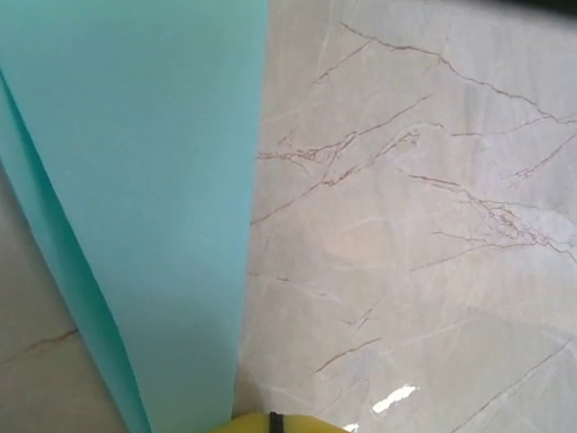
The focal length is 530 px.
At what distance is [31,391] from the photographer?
6.5cm

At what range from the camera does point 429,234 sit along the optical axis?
0.12 metres

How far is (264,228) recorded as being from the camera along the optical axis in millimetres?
86

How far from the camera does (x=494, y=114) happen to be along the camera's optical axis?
12.5 cm

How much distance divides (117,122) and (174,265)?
2.1cm

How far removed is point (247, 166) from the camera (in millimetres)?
81

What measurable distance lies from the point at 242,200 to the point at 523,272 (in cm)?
9.8

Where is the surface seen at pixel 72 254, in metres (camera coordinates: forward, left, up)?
(0.066, 0.027, -0.005)

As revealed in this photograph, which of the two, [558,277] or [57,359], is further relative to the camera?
[558,277]

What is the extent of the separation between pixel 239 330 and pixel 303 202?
0.02 metres

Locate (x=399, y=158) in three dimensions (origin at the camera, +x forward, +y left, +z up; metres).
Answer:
(0.105, -0.022, 0.011)

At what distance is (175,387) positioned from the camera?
0.254ft

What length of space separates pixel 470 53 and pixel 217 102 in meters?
0.07

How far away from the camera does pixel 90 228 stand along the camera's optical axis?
0.07 m

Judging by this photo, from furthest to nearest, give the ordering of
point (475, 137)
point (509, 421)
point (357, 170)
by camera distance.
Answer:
point (509, 421) > point (475, 137) > point (357, 170)

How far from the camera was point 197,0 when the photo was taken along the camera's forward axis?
0.07 m

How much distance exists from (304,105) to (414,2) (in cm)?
3.3

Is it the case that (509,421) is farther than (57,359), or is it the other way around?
(509,421)

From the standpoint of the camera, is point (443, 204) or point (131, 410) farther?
point (443, 204)

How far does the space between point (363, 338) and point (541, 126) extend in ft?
0.25

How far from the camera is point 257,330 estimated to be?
8.8 centimetres

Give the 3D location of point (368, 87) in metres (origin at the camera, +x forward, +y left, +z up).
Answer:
(0.097, -0.014, 0.023)

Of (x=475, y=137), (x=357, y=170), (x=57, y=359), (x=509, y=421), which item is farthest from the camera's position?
(x=509, y=421)
